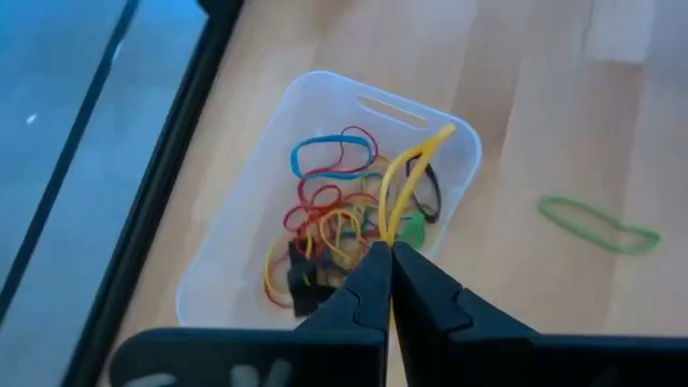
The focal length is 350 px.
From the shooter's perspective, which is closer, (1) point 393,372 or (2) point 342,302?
(2) point 342,302

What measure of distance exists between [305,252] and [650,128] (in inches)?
11.21

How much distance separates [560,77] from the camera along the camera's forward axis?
286 millimetres

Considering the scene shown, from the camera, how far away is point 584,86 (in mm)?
281

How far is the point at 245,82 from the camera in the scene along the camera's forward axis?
34.4 cm

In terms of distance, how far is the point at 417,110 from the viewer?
30.4 centimetres

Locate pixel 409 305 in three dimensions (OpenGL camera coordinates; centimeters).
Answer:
(1.4, -2.5, -7.9)

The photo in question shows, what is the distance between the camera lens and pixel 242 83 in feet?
1.129

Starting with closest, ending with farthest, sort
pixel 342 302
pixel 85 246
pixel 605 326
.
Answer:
1. pixel 342 302
2. pixel 605 326
3. pixel 85 246

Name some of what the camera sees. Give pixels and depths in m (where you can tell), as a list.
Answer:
- bin (231, 242): 0.309 m
- yellow rubber band (406, 177)

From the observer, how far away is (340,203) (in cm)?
29.4

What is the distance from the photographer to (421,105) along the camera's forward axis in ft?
0.997

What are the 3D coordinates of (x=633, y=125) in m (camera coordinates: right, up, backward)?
(0.222, 0.056, -0.267)

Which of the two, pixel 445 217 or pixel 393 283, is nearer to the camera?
pixel 393 283

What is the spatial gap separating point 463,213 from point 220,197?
0.215 meters

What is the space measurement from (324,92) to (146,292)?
245 millimetres

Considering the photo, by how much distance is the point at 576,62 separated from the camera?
0.286 m

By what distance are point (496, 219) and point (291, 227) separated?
0.167 m
